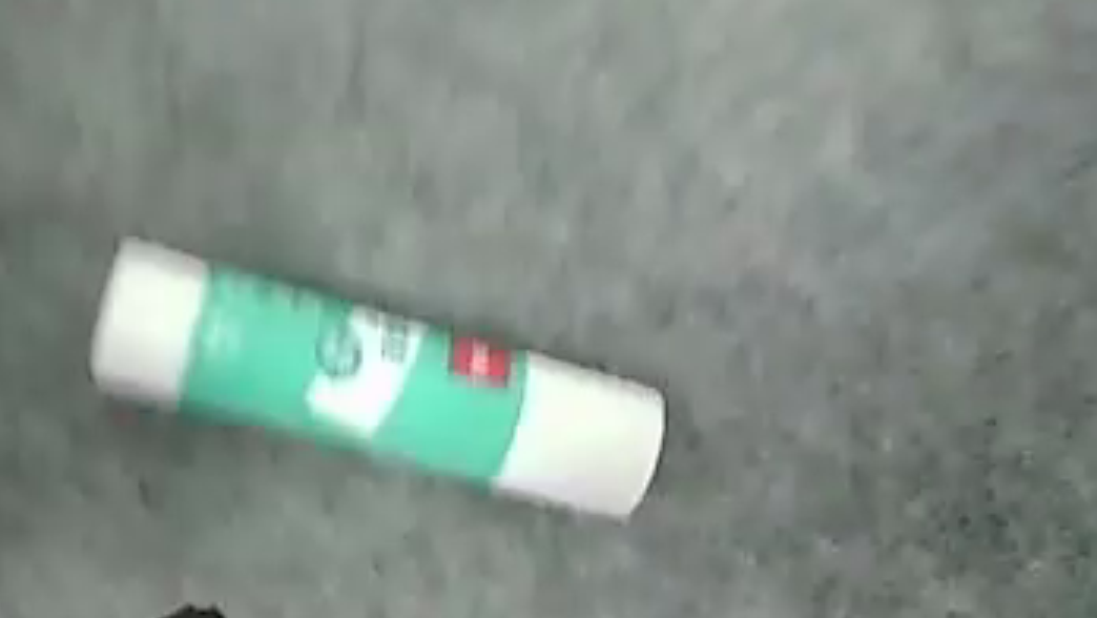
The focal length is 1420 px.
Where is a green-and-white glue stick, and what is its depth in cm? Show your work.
Location: (379, 379)
Endpoints: (98, 308), (656, 465)
Apparent span = sqrt((656 - 98)^2 + (465 - 308)^2) = 580 px
Actual span: about 8.7 cm
Depth = focal length * actual span / apparent span = 1420 * 8.7 / 580 = 21.3 cm
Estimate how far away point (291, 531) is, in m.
0.22
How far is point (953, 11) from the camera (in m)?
0.23
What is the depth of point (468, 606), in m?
0.23
